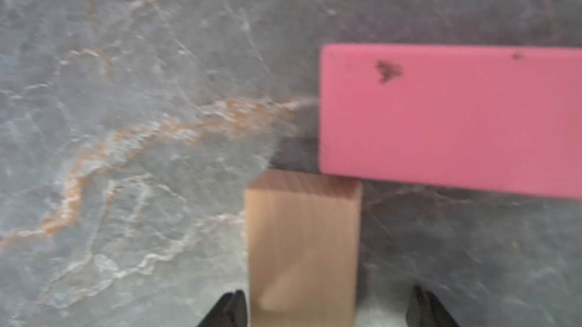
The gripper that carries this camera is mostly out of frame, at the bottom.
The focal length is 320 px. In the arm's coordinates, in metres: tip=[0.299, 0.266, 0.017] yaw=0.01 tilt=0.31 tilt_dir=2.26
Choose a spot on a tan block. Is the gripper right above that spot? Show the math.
Tan block: pixel (301, 285)
Going straight down, the gripper lands at: (325, 316)
Offset right in the picture ~ -0.005 m
Offset up in the picture ~ 0.015 m
Picture right, in the arm's axes = (cos(yaw), sin(yaw)) = (cos(0.01), sin(0.01)) = (1.000, 0.010)
Picture up, in the arm's axes = (-sin(yaw), cos(yaw)) = (-0.010, 1.000)
Move = offset right * picture right + offset up * picture up = -0.005 * (1.000, 0.010) + 0.015 * (-0.010, 1.000) = (-0.005, 0.015) m
Target = tip + move = (0.299, 0.266) + (-0.005, 0.015) = (0.294, 0.281) m
Distance to move = sqrt((-0.005)**2 + 0.015**2) = 0.016 m
Lined up (within 0.02 m)? 0.016 < 0.02, so yes
